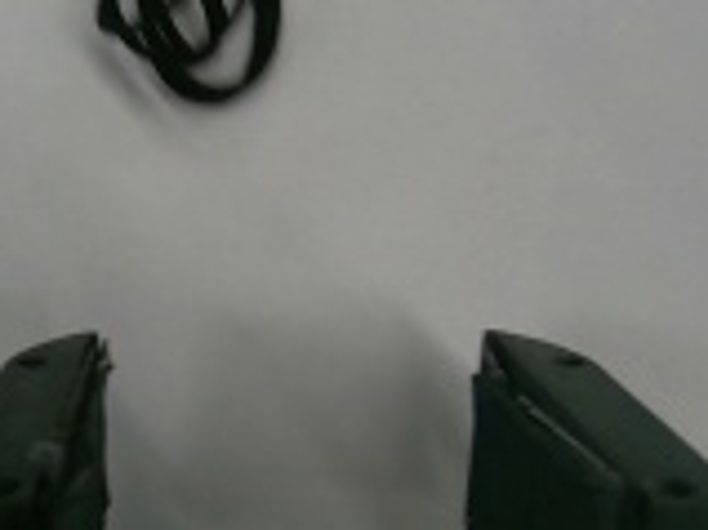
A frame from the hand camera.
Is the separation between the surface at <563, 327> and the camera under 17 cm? yes
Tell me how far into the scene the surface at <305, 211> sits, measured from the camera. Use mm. 126 mm, roughly.
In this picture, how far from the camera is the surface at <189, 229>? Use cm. Somewhere near 12.5 cm.
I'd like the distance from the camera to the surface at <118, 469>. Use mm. That's 122 mm.
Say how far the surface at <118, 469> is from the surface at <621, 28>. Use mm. It's about 85 mm.
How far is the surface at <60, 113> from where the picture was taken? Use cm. About 12.5 cm from the camera.
